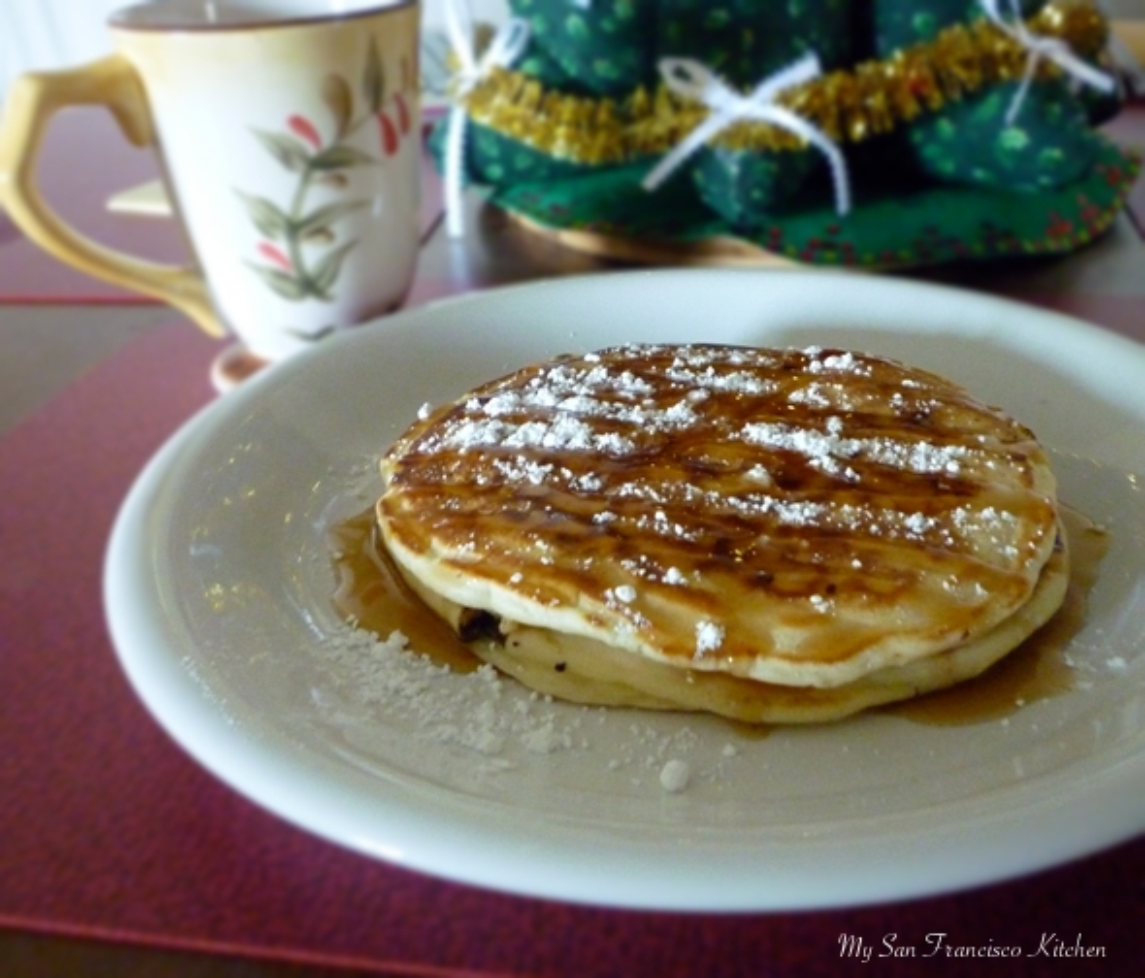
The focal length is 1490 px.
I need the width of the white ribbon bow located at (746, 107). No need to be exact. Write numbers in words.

two inches

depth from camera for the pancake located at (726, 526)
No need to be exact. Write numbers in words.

eleven inches

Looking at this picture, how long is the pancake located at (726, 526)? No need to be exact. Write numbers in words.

five inches

